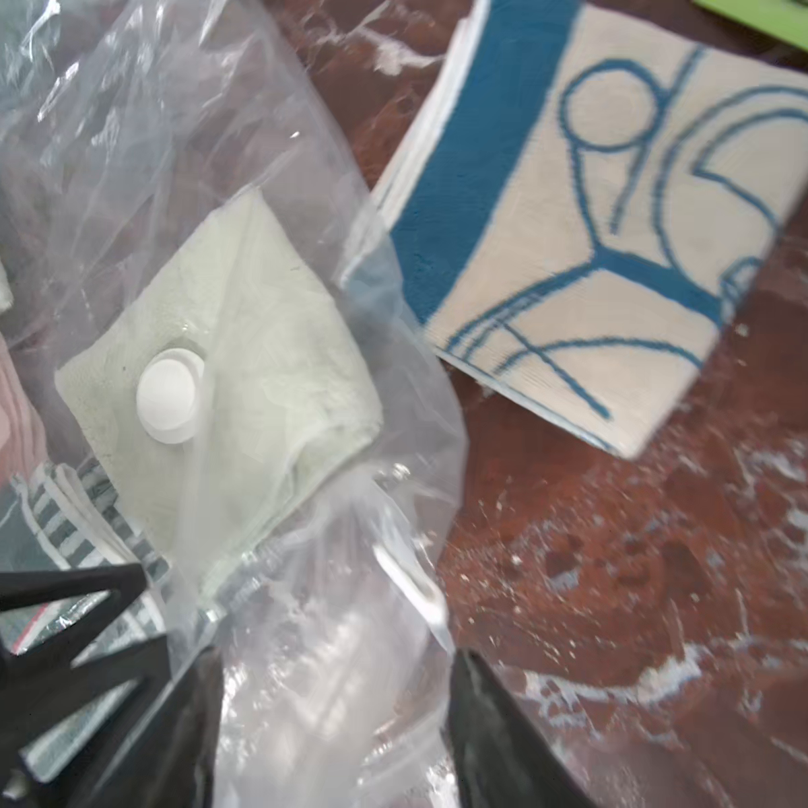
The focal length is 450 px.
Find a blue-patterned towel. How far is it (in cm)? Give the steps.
Pixel: (607, 231)
Edge pixels: (423, 109), (748, 285)
Span in pixels = sqrt((748 - 423)**2 + (285 - 109)**2) = 370 px
Actual span ~ 18.9 cm
Distance = focal length * actual span / span in pixels = 450 * 18.9 / 370 = 23.0 cm
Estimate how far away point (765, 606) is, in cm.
22.1
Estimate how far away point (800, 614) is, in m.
0.22
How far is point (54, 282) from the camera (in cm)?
36.6
